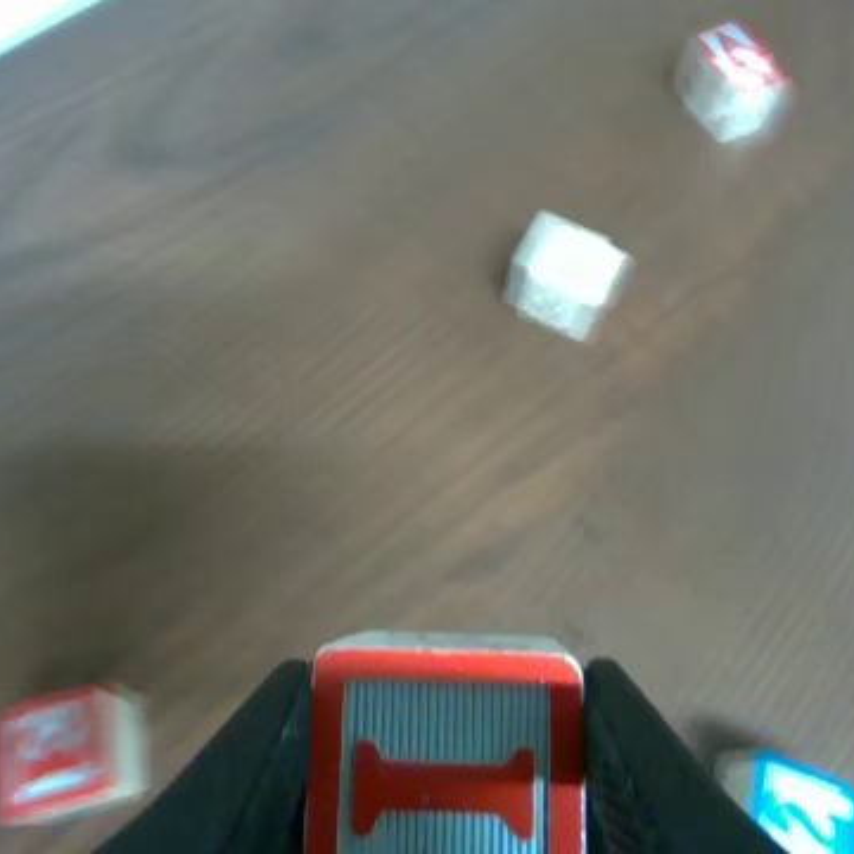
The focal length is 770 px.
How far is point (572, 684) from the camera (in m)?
0.083
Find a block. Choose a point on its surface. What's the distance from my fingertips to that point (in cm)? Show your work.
Where the fingertips would meet: pixel (430, 700), depth: about 9.5 cm
Block: pixel (570, 264), depth: about 30.0 cm
Forward = object depth - fingertip depth = 30.0 - 9.5 = 20.5 cm
Right of the fingertips: about 5.2 cm
Down from the fingertips: about -9.7 cm
Straight-line distance = sqrt(forward^2 + right^2 + down^2) = sqrt(20.5^2 + 5.2^2 + (-9.7)^2) = 23.3 cm
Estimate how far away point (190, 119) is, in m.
0.364
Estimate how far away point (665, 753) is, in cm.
7.0
